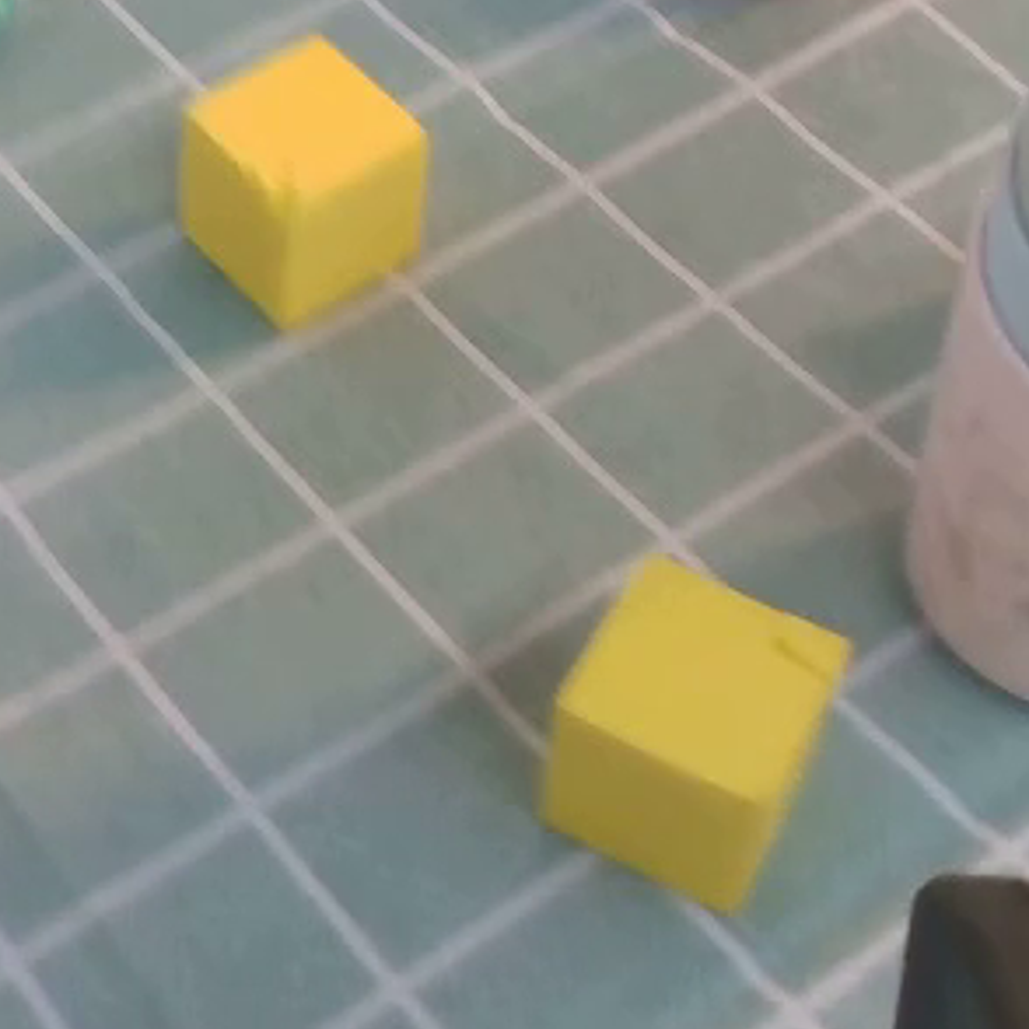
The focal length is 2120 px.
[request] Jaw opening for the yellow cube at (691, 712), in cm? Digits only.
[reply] 3.8
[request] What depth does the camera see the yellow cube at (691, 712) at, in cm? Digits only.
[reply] 32.9
